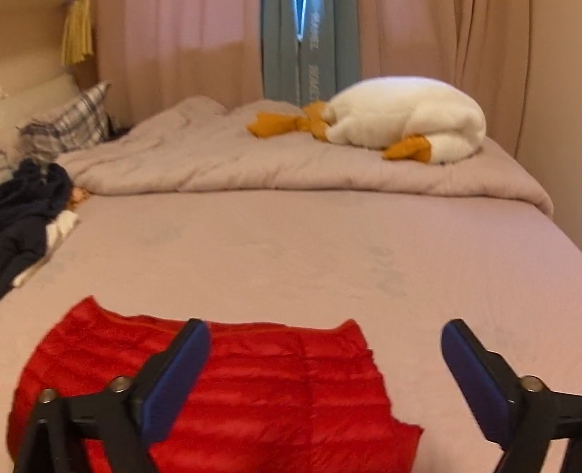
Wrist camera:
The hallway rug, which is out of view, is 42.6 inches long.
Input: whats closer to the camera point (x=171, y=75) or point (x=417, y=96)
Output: Point (x=417, y=96)
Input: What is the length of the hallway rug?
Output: 42.6 inches
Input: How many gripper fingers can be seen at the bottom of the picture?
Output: Two fingers
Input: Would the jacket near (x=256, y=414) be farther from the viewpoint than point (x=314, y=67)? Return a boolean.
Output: False
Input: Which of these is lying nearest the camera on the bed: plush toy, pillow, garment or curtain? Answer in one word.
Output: Garment
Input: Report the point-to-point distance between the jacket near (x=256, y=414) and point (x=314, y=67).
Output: Roughly 54.0 inches
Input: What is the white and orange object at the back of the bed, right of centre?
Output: It looks like a white plush toy with orange parts, perhaps a goose or duck.
